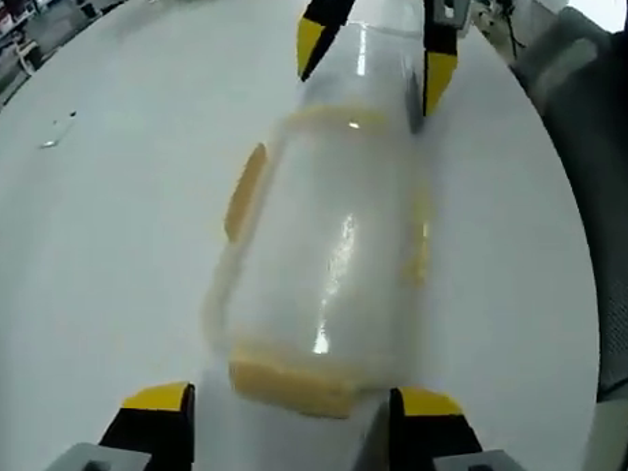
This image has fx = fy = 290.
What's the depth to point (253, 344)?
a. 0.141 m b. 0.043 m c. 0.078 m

a

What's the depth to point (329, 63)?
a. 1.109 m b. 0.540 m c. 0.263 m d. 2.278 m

c

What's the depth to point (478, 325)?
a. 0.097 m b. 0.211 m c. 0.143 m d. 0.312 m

c

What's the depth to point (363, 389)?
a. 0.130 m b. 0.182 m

a

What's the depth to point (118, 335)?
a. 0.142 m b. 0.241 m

a

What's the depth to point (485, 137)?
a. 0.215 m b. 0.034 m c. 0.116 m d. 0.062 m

a

